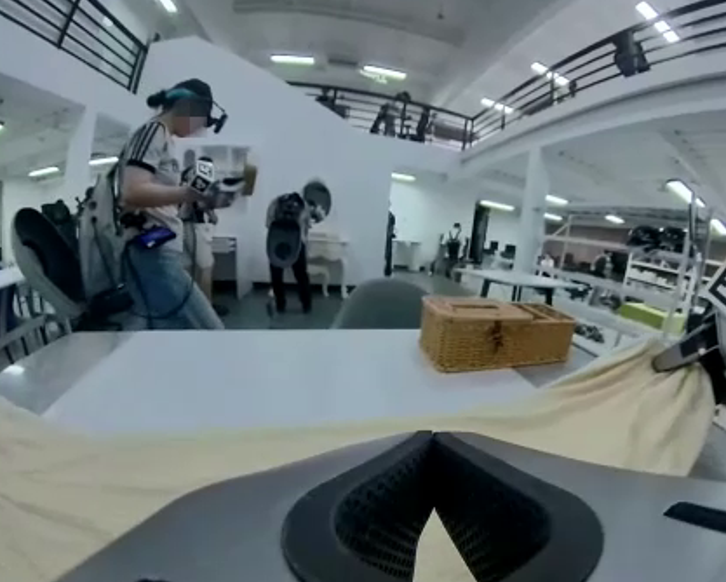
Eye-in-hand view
**Question:** please estimate depth for the point at (655,368)
(in m) Round it. Just the number.
**Answer:** 0.2

**Question:** What's the distance to the point at (610,101) from the camera position in m? Round it. Just the number.
**Answer:** 1.6

**Question:** what depth is the point at (450,133) at
(in m) Round it. Just the number.
**Answer:** 5.3

**Question:** The point at (566,103) or the point at (270,138): which one is nearer the camera?
**Answer:** point at (566,103)

**Question:** Estimate the distance that separates the point at (450,133) and the point at (655,368). (in m) Round it. Just the number.
**Answer:** 6.4

**Question:** Estimate depth: the point at (282,236). (in m) Round it. Just the number.
**Answer:** 2.5

**Question:** What is the true 3D distance from the point at (420,124) to the point at (566,103) in m? Round it. Just the number.
**Answer:** 3.5

**Question:** Tell me how far it is between the point at (282,236) and the point at (610,101). (in m) Round it. Just the number.
**Answer:** 3.5

